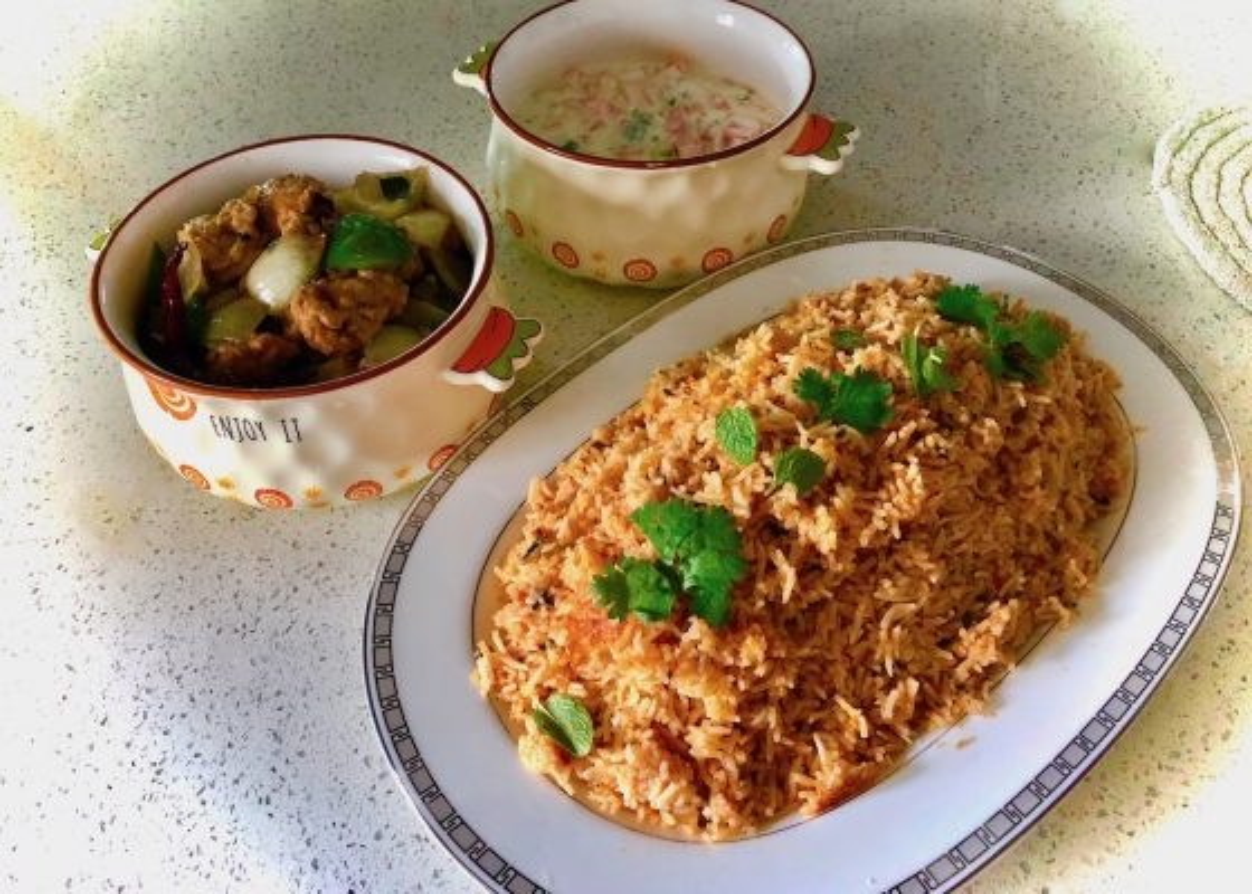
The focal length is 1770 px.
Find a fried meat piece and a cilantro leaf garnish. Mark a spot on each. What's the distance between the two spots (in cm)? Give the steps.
Fried meat piece: at (345, 309), depth ≈ 65.8 cm
Cilantro leaf garnish: at (678, 564), depth ≈ 60.3 cm
Difference across the image ≈ 15.2 cm
Depth difference = 65.8 - 60.3 = 5.5 cm
Total distance = √(difference across the image² + depth difference²) = √(15.2² + 5.5²) = 16.2 cm
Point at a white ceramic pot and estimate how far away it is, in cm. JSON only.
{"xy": [327, 414], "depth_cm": 64.2}
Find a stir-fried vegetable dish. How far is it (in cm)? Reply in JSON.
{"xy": [305, 282], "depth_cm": 66.5}
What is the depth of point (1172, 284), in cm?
78.5
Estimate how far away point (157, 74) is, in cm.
93.5
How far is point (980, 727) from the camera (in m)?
0.604
